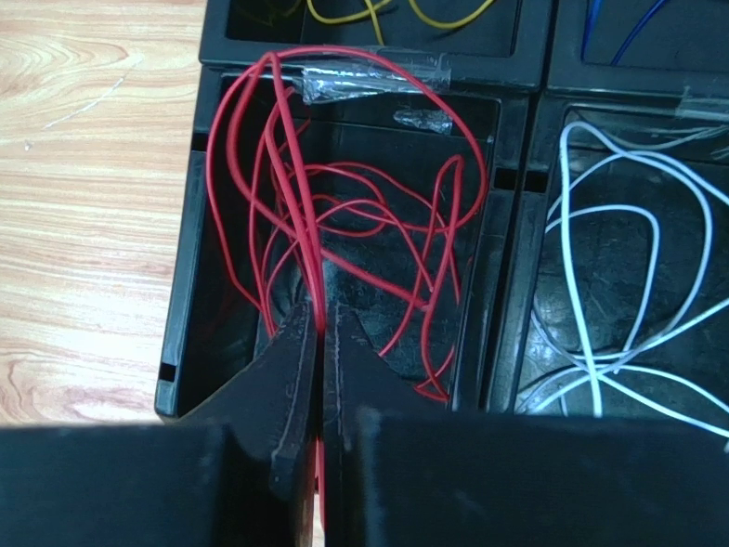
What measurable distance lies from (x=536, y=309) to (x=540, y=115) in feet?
0.341

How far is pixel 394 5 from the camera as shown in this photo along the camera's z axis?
0.277 m

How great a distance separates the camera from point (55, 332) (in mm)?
327

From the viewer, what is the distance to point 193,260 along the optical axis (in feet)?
0.728

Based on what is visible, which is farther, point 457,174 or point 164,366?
point 457,174

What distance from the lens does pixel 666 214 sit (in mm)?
263

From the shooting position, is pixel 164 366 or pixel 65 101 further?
pixel 65 101

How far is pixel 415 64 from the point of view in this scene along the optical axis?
196mm

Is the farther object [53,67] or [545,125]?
[53,67]

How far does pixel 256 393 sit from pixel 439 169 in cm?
20.4

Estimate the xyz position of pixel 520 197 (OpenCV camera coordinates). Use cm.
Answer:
(5.1, -2.5, 20.0)

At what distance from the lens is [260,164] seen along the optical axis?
0.239 metres

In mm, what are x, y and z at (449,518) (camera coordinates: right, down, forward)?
(4, 13, 32)

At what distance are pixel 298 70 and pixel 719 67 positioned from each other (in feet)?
0.584

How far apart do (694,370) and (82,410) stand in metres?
0.305

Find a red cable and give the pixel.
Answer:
(291, 181)

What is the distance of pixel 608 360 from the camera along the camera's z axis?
270 mm

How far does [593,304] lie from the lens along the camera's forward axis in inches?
10.66
